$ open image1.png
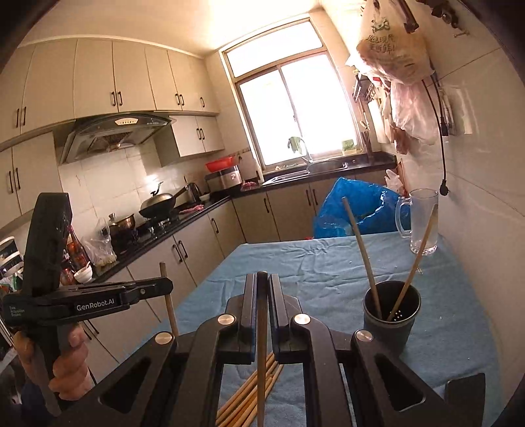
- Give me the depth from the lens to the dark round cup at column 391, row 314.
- 215 millimetres
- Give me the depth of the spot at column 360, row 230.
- 616 millimetres
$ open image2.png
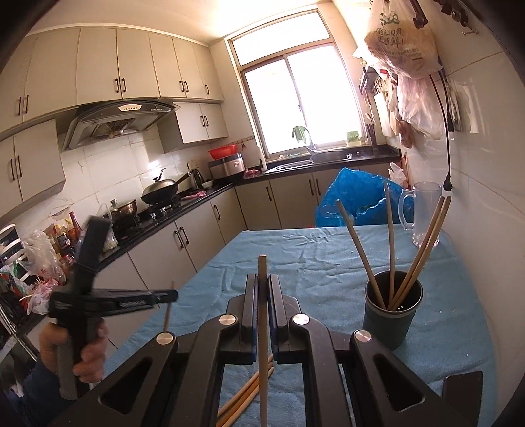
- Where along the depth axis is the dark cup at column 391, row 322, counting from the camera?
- 183 millimetres
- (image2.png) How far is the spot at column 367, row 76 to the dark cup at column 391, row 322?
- 1490 millimetres
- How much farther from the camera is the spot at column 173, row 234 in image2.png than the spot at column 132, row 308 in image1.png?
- 312 millimetres
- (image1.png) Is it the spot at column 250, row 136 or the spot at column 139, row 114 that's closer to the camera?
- the spot at column 139, row 114
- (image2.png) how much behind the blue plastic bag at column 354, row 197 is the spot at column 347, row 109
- 826 millimetres
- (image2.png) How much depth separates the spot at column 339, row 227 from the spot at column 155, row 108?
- 521 millimetres
